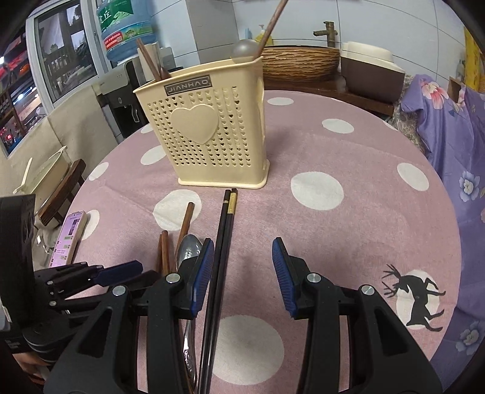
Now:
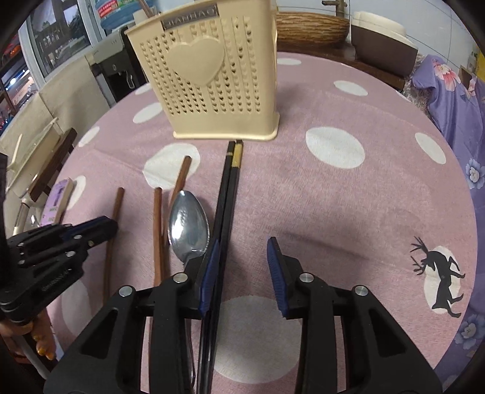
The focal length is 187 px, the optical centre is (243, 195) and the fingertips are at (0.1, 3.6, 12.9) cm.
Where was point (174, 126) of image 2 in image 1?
[179, 174]
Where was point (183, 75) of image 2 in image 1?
[185, 135]
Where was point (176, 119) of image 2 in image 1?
[180, 168]
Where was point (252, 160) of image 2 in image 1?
[244, 207]
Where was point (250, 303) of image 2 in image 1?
[241, 321]
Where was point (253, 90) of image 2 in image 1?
[244, 148]
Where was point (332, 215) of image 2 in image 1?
[308, 252]
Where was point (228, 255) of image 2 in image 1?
[224, 285]
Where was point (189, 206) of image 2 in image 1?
[193, 246]
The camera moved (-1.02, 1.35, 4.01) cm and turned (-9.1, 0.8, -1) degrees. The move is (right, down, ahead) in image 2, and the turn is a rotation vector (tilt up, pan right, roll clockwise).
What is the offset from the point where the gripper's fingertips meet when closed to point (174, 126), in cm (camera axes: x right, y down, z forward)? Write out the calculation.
Match in image 1: (179, 174)
Lens distortion: too large to triangulate
Estimated depth ≈ 21.2 cm
Right of the camera ≈ -8.6 cm
Down from the camera ≈ -8.7 cm
From the fingertips = (right, down, depth) − fingertips = (-8.6, -8.7, 21.2) − (0.1, 3.6, 12.9) = (-8.7, -12.3, 8.3) cm
Between the fingers? no
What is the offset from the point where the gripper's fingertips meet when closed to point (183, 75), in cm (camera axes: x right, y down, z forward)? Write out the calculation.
Match in image 1: (185, 135)
Lens distortion: too large to triangulate
Estimated depth ≈ 14.5 cm
Right of the camera ≈ -5.7 cm
Down from the camera ≈ -11.5 cm
From the fingertips = (right, down, depth) − fingertips = (-5.7, -11.5, 14.5) − (0.1, 3.6, 12.9) = (-5.8, -15.1, 1.6) cm
Between the fingers? no
